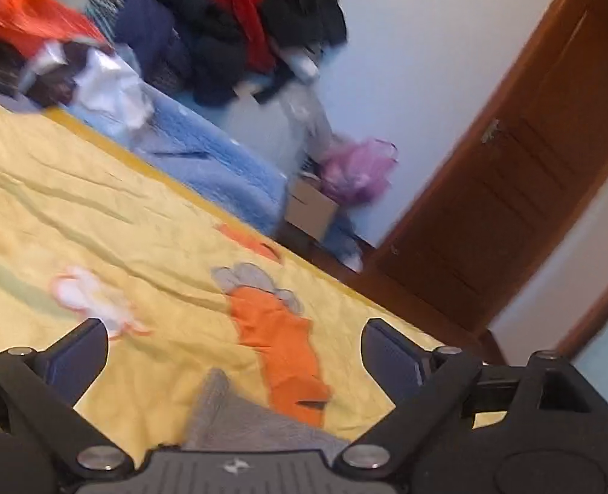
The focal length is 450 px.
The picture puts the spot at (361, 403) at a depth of 38 cm.
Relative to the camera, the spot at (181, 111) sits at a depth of 65 cm.
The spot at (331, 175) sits 190 cm from the camera.
